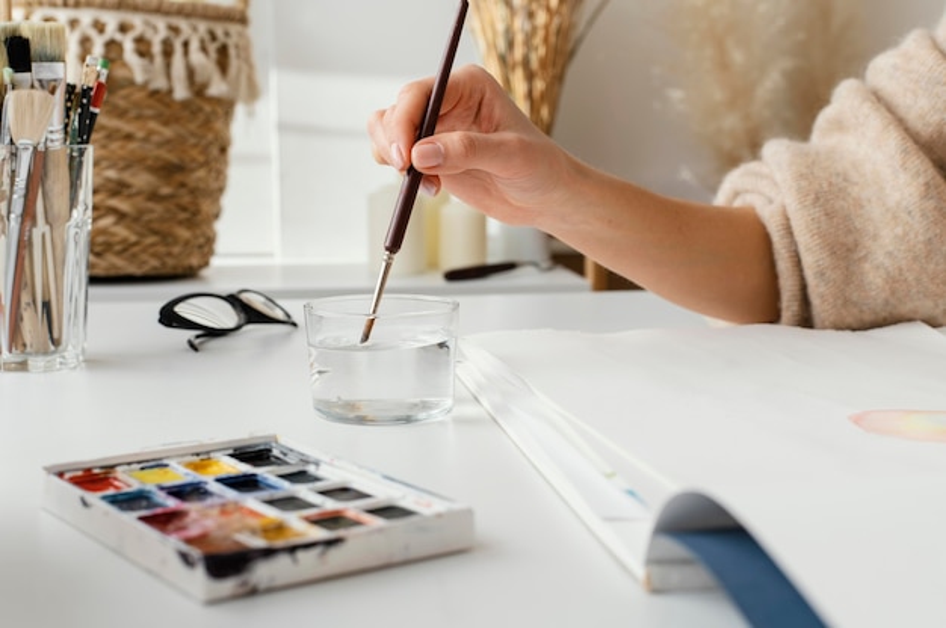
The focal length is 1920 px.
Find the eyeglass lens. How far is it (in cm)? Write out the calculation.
Location: (209, 311)
Edge pixels: (176, 305), (239, 319)
Size in pixels = sqrt((239 - 176)^2 + (319 - 305)^2) = 65 px
Real size ≈ 4.7 cm
Depth = focal length * real size / size in pixels = 1920 * 4.7 / 65 = 138.8 cm
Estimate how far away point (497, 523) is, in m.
0.931
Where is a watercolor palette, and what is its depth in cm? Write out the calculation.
Location: (251, 515)
Edge pixels: (46, 503), (472, 530)
Size in pixels = sqrt((472 - 46)^2 + (530 - 503)^2) = 427 px
Real size ≈ 20.0 cm
Depth = focal length * real size / size in pixels = 1920 * 20.0 / 427 = 89.9 cm
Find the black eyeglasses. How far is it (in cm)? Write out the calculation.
Location: (221, 313)
Edge pixels: (157, 317), (284, 310)
Size in pixels = sqrt((284 - 157)^2 + (317 - 310)^2) = 127 px
Real size ≈ 9.2 cm
Depth = focal length * real size / size in pixels = 1920 * 9.2 / 127 = 139.1 cm
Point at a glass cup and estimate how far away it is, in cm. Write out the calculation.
Location: (383, 360)
Edge pixels: (309, 360), (455, 357)
Size in pixels = sqrt((455 - 309)^2 + (360 - 357)^2) = 146 px
Real size ≈ 8.4 cm
Depth = focal length * real size / size in pixels = 1920 * 8.4 / 146 = 110.5 cm
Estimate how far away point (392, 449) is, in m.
1.040
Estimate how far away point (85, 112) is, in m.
1.235
